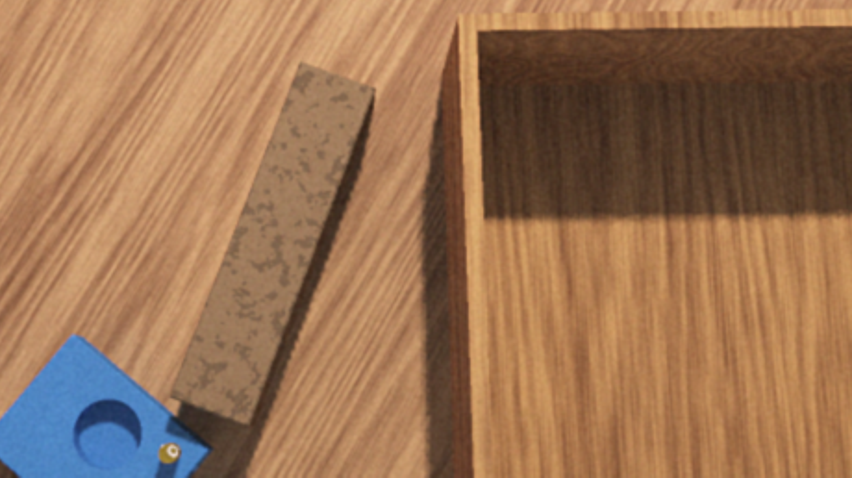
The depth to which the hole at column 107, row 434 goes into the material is 10 mm.
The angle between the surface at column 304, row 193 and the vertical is 90 degrees.
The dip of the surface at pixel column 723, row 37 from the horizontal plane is 90 degrees.
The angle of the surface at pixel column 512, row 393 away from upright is 90 degrees.
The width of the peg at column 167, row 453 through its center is 7 mm.
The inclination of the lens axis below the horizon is 81 degrees.
